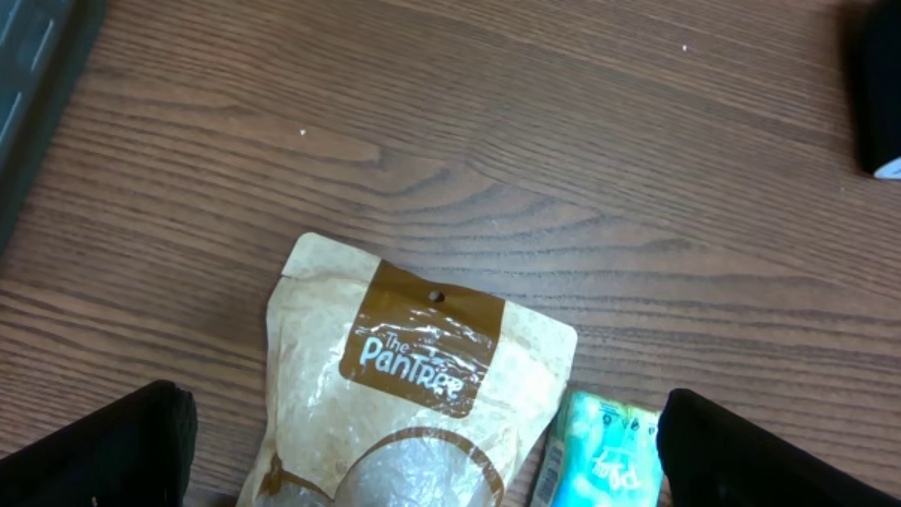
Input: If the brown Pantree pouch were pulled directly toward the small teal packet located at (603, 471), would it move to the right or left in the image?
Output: Right.
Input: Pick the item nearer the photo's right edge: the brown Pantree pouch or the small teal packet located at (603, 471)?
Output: The small teal packet.
